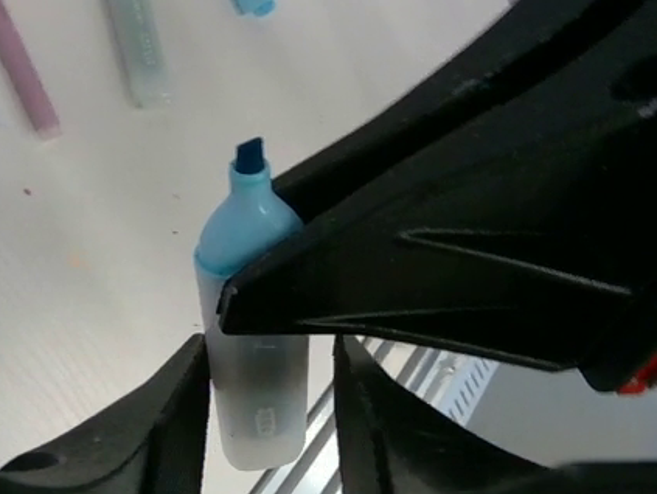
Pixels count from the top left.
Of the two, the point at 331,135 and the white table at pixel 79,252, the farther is the point at 331,135.
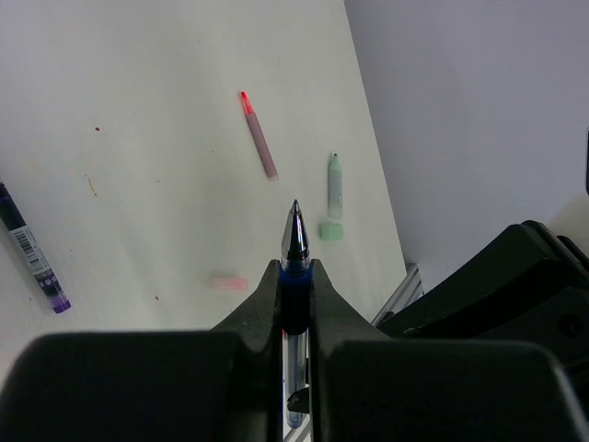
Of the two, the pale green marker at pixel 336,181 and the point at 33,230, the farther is the pale green marker at pixel 336,181.
